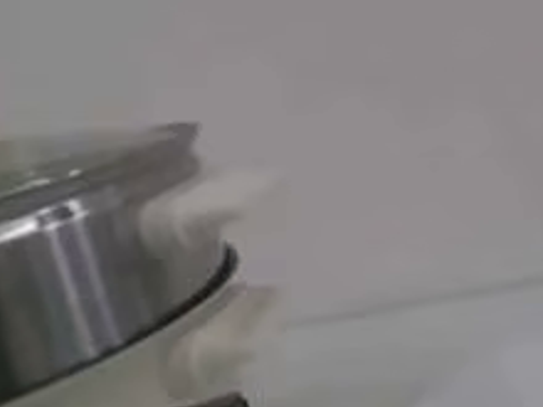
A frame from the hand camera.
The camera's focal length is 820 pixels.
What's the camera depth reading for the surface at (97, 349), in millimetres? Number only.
340
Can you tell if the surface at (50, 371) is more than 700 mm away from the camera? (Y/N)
N.
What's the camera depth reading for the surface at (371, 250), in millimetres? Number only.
744
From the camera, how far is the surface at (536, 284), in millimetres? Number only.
712
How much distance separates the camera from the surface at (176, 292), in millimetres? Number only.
383
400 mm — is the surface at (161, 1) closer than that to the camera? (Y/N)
N.
